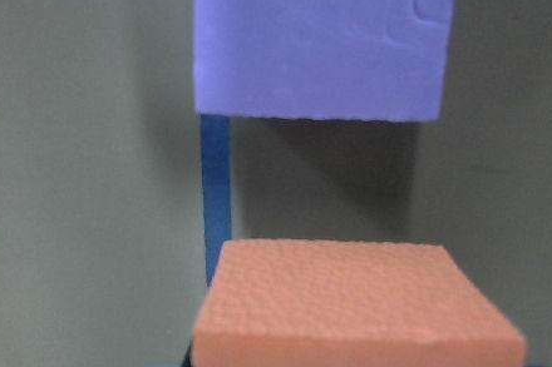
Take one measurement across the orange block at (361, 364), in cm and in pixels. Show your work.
Actual span ≈ 5.9 cm
Edges: (193, 364), (522, 364)
Apparent span = 522 − 193 = 329 px
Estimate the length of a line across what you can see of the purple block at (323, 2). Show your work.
Actual span ≈ 5.8 cm
Edges: (196, 1), (452, 4)
Apparent span = √((452 − 196)² + (4 − 1)²) = 256 px
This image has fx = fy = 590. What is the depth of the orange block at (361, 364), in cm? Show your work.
Distance = focal length × actual span ÷ apparent span = 590 × 5.9 ÷ 329 = 10.6 cm
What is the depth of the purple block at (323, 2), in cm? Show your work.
Distance = focal length × actual span ÷ apparent span = 590 × 5.8 ÷ 256 = 13.4 cm
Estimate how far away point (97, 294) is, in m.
0.222
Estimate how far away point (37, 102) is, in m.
0.203
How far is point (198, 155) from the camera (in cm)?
20.7
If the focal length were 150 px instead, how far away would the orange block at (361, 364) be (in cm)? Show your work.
Distance = focal length × actual span ÷ apparent span = 150 × 5.9 ÷ 329 = 2.7 cm
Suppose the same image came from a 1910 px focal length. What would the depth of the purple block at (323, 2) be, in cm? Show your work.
Distance = focal length × actual span ÷ apparent span = 1910 × 5.8 ÷ 256 = 43.3 cm
